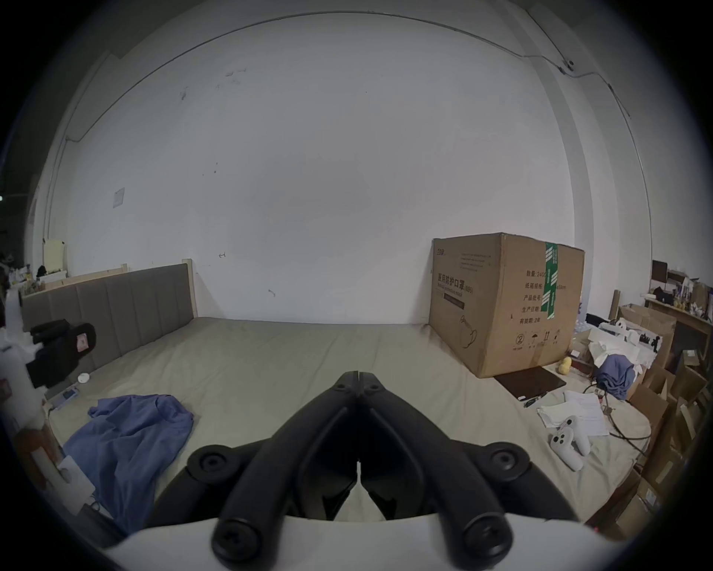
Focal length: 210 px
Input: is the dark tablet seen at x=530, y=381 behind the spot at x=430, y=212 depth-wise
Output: Nope
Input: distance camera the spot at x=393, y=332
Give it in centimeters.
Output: Roughly 107.3 cm.
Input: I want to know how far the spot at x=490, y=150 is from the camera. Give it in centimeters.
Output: Estimated at 103.2 cm.
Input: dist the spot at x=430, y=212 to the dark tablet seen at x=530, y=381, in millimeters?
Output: My estimate is 978 mm.
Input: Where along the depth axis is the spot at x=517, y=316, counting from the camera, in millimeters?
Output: Estimated at 579 mm.
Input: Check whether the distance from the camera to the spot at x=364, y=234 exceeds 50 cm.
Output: Yep
